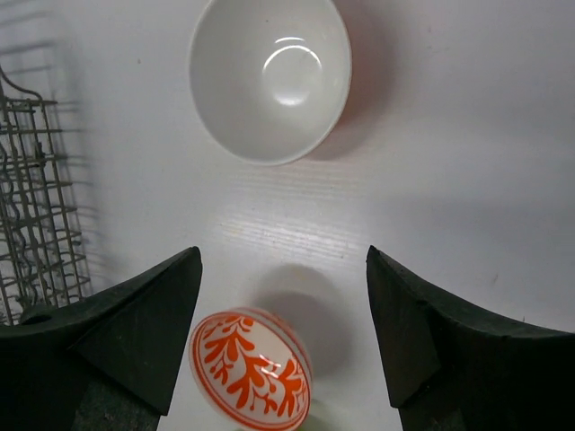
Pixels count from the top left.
Tell me how far into the scene pixel (x=561, y=145) sits, measured from the camera.
[A] 21.0 centimeters
[B] 10.1 centimeters
A
Tell me how far into the scene pixel (x=509, y=312) sits, measured from the camera.
[A] 11.9 centimeters
[B] 24.6 centimeters
B
Tell me how far into the scene pixel (x=156, y=308) sits, measured from the camera.
[A] 22.6 centimeters
[B] 10.4 centimeters
[C] 49.3 centimeters
B
Tell me how far into the scene pixel (x=190, y=45) sits, measured from the camera.
[A] 50.6 centimeters
[B] 23.6 centimeters
[C] 11.0 centimeters
B
Tell me how far into the scene pixel (x=207, y=369) sits, measured from the camera.
[A] 31.6 centimeters
[B] 49.7 centimeters
[C] 122.4 centimeters
[D] 78.0 centimeters
A
Tell me how far into the scene pixel (x=82, y=356) sits, measured from the camera.
[A] 4.8 centimeters
[B] 6.9 centimeters
B
How far back from the lens is pixel (x=134, y=136)?
[A] 18.0 centimeters
[B] 66.9 centimeters
[C] 129.0 centimeters
[D] 34.7 centimeters
D
